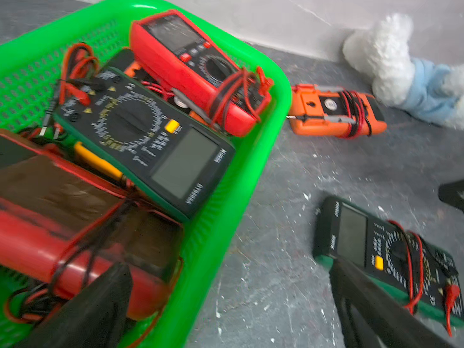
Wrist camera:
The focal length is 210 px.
Hand placement for shoving the lead-wrapped red multimeter seen at <16, 205> away from the gripper: left or right side of it, from the camera's view? Answer: right
Viewing this photo upside down, on which side of the scuffed red multimeter seen at <177, 53> does the lead-wrapped red multimeter seen at <16, 205> appear: left or right? Answer: right
If the camera's near clipping plane were pushed steadily outward, which of the scuffed red multimeter seen at <177, 53> or the lead-wrapped red multimeter seen at <16, 205> would get clipped first? Answer: the lead-wrapped red multimeter
Would nudging the scuffed red multimeter seen at <177, 53> a little to the left in the camera's view make the gap between the scuffed red multimeter seen at <177, 53> and the gripper smaller or larger? Answer: larger
